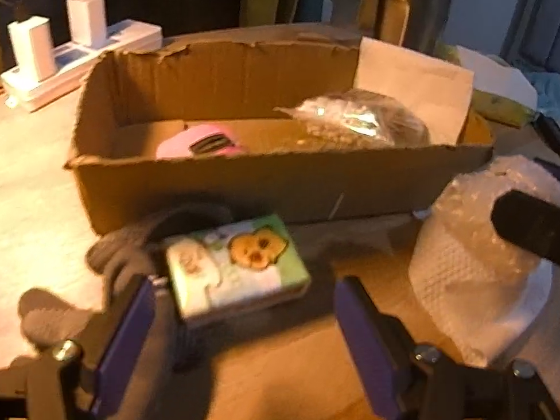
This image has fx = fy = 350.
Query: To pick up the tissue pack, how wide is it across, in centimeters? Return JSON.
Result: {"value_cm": 5}
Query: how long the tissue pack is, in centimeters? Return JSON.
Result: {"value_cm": 6}
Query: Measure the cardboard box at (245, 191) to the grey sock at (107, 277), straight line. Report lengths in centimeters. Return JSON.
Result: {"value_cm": 8}
